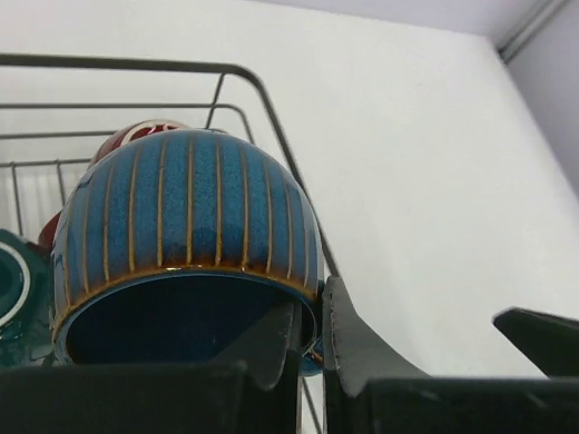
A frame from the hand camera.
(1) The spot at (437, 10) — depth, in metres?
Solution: 0.665
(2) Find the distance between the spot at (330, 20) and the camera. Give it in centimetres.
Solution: 61.0
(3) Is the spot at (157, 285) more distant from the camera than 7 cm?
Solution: Yes.
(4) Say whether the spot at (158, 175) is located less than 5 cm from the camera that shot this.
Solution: No.
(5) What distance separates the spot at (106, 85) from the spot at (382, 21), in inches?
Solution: 16.5
